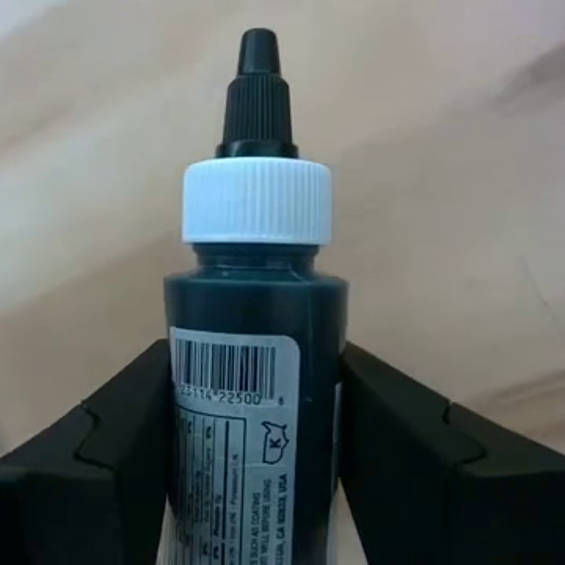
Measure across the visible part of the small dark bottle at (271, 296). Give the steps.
Physical size ≈ 3.0 cm
Edge pixels: (165, 296), (346, 296)
Apparent size = 346 - 165 = 181 px
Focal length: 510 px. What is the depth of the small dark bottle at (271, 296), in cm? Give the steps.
Distance = focal length * physical size / apparent size = 510 * 3.0 / 181 = 8.5 cm
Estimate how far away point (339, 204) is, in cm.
16.2
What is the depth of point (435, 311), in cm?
15.5
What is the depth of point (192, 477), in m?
0.083
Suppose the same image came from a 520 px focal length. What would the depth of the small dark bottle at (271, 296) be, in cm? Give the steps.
Distance = focal length * physical size / apparent size = 520 * 3.0 / 181 = 8.6 cm
